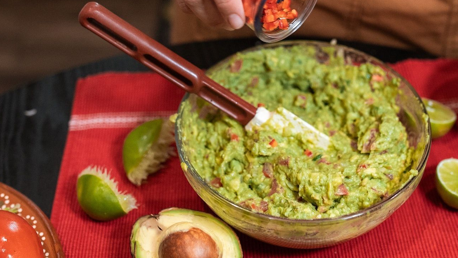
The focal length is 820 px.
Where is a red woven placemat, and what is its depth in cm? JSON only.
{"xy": [404, 232], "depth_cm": 72.2}
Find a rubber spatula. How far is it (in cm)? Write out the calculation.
Pixel: (191, 76)
Opposite edges: (80, 12), (324, 148)
Size in pixels = √((324 - 80)² + (148 - 12)²) = 279 px
Physical size ≈ 24.3 cm
Depth = focal length · physical size / size in pixels = 820 · 24.3 / 279 = 71.4 cm
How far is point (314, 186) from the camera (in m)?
0.680
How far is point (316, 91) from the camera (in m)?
0.794
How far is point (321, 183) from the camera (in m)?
0.680
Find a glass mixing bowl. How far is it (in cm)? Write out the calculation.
Pixel: (319, 226)
Opposite edges: (222, 217), (427, 121)
Size in pixels = √((427 - 222)² + (217 - 121)²) = 226 px
Physical size ≈ 18.3 cm
Depth = focal length · physical size / size in pixels = 820 · 18.3 / 226 = 66.4 cm
